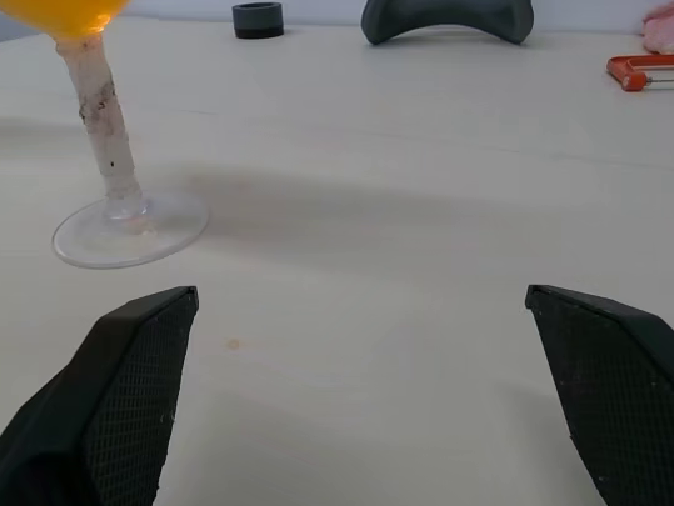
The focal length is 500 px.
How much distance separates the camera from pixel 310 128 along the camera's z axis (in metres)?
0.324

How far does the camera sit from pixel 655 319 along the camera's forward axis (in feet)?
0.252

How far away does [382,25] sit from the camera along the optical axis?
523mm

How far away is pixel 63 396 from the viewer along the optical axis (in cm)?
6.0

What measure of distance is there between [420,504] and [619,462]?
1.88 inches

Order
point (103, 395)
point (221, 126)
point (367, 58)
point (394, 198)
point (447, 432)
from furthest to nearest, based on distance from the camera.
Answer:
point (367, 58)
point (221, 126)
point (394, 198)
point (447, 432)
point (103, 395)

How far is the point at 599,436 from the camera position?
0.079 meters

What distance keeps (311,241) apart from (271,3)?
59.9cm

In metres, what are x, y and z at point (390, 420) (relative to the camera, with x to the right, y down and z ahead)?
(0.014, 0.043, 0.127)

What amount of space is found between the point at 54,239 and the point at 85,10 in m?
0.100

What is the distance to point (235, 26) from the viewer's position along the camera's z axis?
612mm

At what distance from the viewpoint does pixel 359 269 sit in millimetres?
186

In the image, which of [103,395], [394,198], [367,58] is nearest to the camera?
[103,395]

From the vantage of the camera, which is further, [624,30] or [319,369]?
[624,30]

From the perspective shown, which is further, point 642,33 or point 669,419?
point 642,33

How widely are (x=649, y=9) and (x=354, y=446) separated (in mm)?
598

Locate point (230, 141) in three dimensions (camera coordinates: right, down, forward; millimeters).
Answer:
(-67, -70, 306)

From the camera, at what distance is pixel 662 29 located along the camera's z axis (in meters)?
0.481

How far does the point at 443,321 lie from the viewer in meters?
0.159

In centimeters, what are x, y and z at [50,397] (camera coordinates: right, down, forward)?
(-3.6, 1.8, 6.0)

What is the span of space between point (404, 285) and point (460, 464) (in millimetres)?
73

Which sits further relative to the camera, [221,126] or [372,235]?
[221,126]

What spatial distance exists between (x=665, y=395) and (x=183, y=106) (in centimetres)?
37.5
